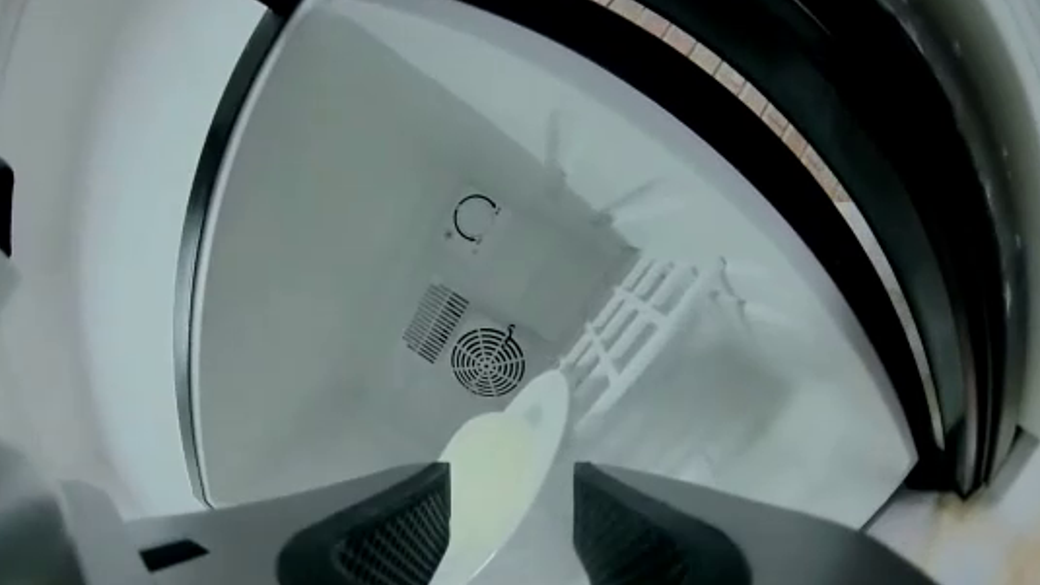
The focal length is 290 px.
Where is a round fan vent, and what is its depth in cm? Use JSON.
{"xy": [486, 358], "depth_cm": 30.6}
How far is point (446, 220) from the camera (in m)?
0.279
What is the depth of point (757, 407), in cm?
23.5
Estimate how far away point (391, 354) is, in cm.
32.9
